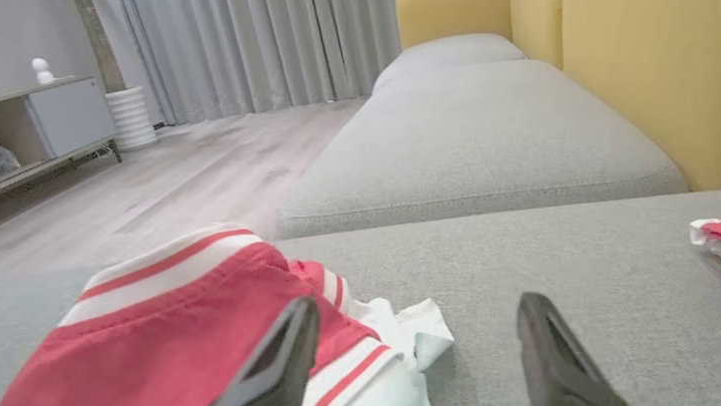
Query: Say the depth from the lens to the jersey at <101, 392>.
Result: 6.4 in
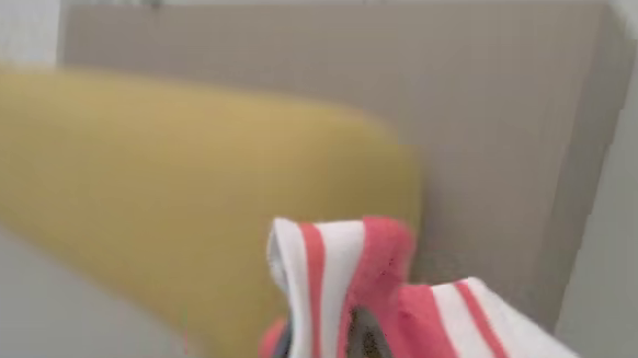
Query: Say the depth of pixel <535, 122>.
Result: 31.9 in
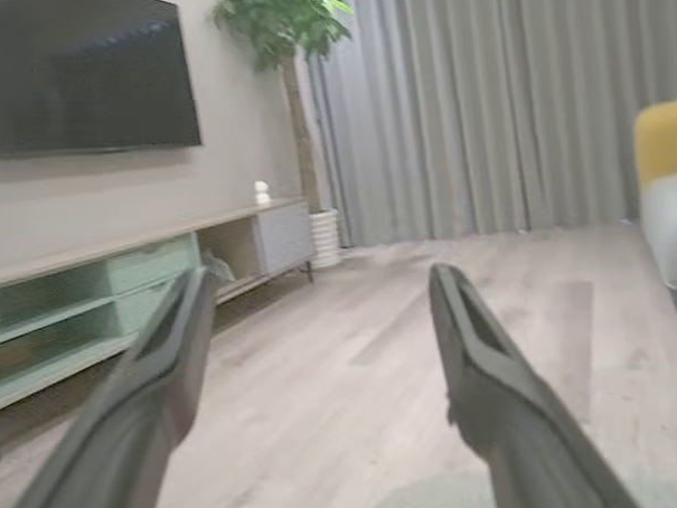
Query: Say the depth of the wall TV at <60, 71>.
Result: 81.0 in
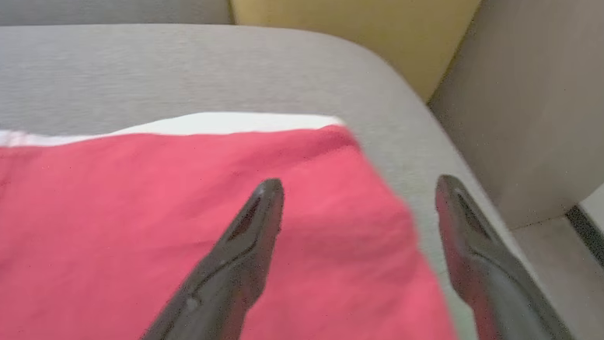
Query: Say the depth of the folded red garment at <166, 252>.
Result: 6.9 in
